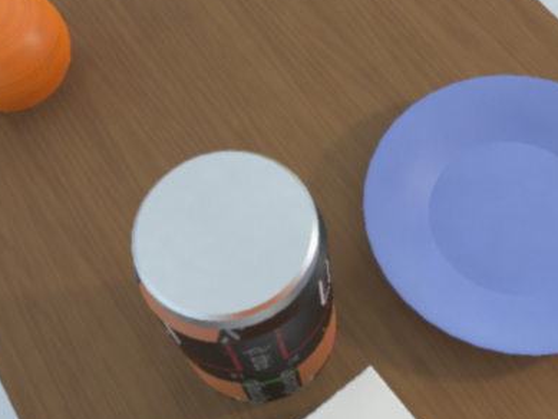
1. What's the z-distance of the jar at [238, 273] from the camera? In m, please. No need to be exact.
0.33
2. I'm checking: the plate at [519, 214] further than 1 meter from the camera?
No.
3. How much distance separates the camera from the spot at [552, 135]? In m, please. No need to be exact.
0.49
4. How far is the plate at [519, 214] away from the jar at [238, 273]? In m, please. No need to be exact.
0.21
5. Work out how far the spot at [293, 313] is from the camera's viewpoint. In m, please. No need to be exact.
0.34
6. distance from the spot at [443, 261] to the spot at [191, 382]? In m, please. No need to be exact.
0.16
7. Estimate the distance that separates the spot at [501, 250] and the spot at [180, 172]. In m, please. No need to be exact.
0.21
